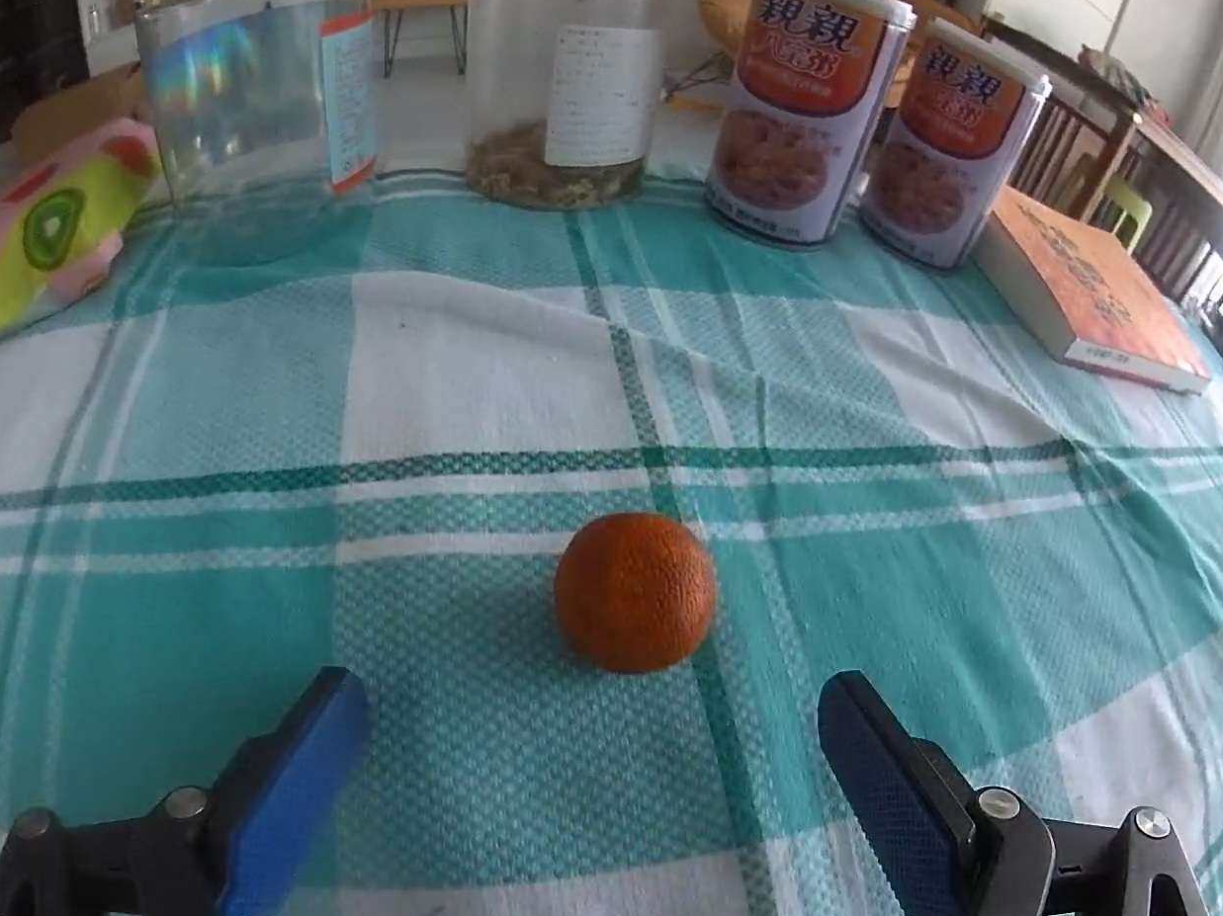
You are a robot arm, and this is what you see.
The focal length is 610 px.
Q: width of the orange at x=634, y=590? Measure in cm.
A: The estimated width of the orange at x=634, y=590 is 3.1 cm.
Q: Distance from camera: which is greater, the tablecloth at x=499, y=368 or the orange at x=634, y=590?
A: Of the pair the tablecloth at x=499, y=368 and the orange at x=634, y=590, the one farther out is the tablecloth.
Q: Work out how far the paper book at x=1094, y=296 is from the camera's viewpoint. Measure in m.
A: The range from the camera to the paper book at x=1094, y=296 is 0.237 m.
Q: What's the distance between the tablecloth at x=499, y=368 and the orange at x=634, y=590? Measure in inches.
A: In the real scene, the tablecloth at x=499, y=368 and the orange at x=634, y=590 are separated by 3.4 in, point to point.
